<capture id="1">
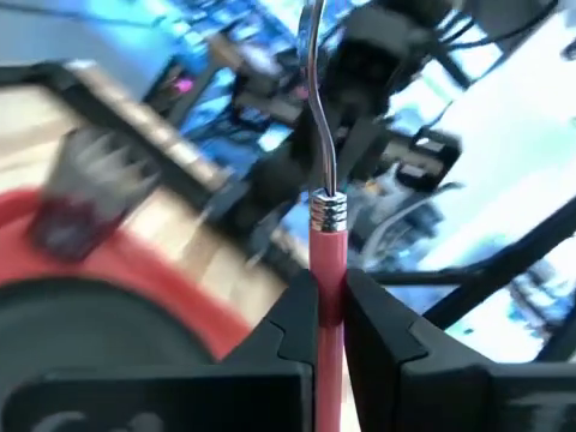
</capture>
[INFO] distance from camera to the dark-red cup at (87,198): 0.35 m
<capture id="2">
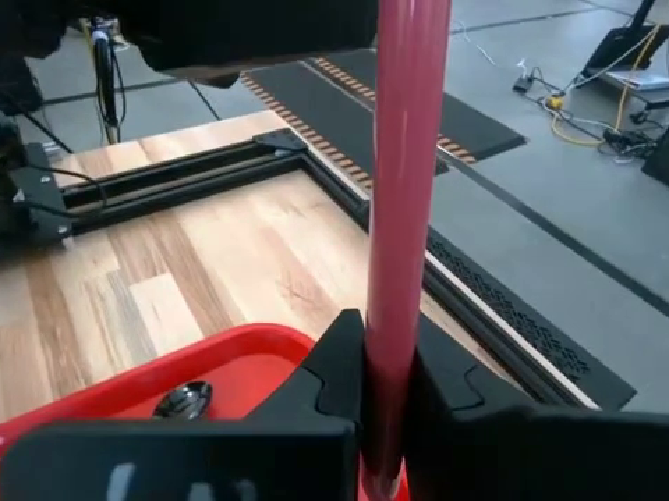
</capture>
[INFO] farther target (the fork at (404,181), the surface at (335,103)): the surface at (335,103)
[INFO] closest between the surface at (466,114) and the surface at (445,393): the surface at (445,393)
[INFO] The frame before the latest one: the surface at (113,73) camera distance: 2.78 m
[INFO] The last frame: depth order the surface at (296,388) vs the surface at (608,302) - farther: the surface at (608,302)
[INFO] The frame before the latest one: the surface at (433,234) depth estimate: 3.97 m
